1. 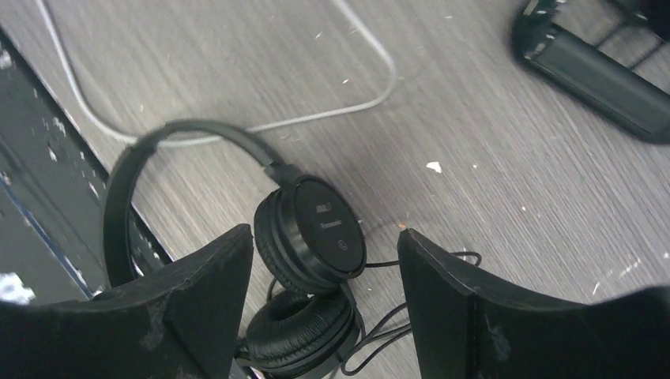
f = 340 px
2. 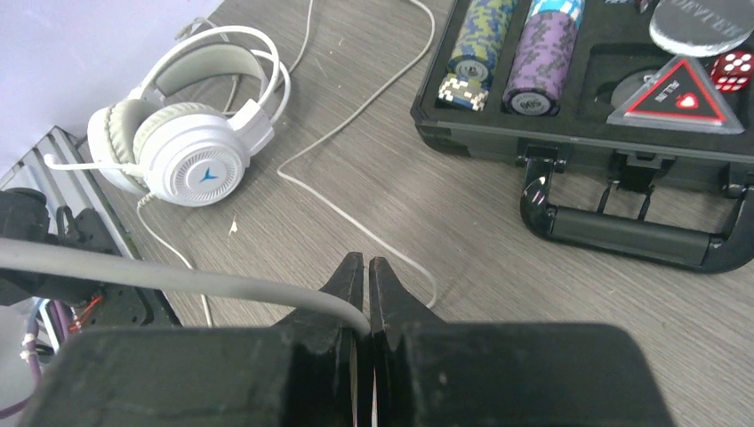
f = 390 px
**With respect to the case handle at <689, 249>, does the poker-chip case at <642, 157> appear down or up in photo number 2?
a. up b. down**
a

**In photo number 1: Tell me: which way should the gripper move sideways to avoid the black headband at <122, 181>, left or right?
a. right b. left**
a

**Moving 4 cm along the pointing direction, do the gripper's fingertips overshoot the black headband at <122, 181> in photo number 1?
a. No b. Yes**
a

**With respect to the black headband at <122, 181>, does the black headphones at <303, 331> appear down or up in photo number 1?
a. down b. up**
a

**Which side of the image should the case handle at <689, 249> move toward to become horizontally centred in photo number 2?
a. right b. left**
b

